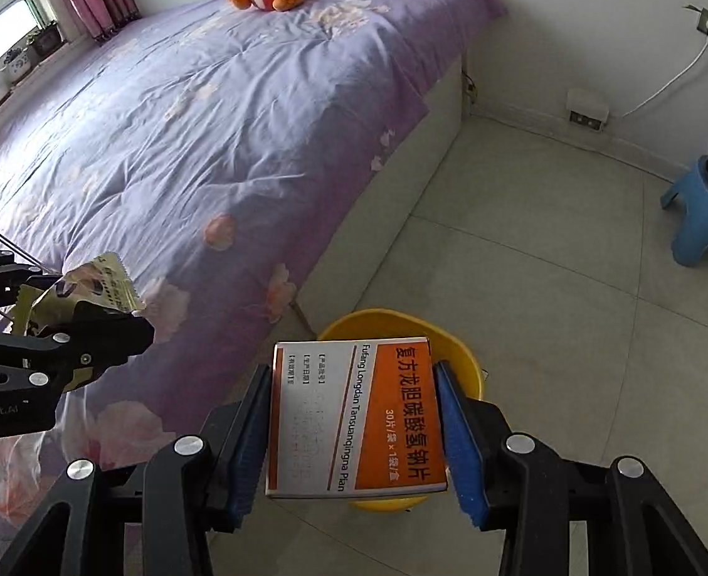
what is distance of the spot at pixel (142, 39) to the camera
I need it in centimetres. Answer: 124.6 cm
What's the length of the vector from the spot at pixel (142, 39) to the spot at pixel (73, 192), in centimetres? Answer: 111.8 cm
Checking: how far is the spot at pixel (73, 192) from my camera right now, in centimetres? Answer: 64.5 cm
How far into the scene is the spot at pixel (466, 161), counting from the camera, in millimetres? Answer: 1100 mm
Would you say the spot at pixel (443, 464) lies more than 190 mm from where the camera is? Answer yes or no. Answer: No
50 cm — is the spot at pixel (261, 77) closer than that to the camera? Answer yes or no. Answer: No
